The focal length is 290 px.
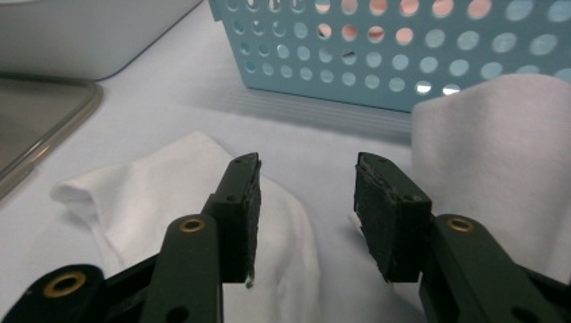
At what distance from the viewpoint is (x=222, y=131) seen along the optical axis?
0.208m

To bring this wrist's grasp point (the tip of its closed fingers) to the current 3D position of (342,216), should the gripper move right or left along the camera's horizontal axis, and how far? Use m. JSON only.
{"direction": "right", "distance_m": 0.021}

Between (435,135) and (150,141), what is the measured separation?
18.4 centimetres

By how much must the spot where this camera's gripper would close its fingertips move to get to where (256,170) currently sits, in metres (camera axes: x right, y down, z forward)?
(-0.018, -0.004, -0.017)

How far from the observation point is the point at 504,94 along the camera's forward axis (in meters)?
0.130

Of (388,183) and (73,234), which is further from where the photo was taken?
(73,234)

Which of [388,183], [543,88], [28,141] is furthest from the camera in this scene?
[28,141]

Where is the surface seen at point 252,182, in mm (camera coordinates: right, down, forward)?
(-9, 6, 86)

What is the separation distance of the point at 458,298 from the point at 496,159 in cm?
9.7

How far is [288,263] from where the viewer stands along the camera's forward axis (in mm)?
137

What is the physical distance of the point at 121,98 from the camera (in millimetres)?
258

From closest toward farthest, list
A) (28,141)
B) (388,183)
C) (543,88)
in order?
(388,183) < (543,88) < (28,141)

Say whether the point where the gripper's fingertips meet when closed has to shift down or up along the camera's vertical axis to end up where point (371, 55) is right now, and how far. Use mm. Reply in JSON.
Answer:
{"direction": "up", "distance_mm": 68}

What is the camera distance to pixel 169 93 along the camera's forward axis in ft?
0.827

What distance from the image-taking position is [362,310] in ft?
0.391

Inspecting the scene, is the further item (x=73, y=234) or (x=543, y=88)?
(x=73, y=234)

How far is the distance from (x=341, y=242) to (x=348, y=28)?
11.6 centimetres

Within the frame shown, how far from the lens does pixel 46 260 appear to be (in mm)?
157

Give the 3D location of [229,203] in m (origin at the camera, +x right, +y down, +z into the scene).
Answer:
(-0.013, 0.010, 0.072)

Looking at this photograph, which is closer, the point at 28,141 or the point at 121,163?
the point at 121,163

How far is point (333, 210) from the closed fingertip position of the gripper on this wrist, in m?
0.047

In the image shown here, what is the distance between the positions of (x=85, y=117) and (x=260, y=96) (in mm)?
150

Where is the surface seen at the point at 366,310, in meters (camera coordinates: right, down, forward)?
(0.034, 0.061, 0.119)

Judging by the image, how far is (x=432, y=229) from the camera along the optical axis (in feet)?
0.234

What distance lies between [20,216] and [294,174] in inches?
6.81

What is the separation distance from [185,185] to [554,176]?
0.181 metres

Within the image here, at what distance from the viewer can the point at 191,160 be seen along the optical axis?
19.2cm
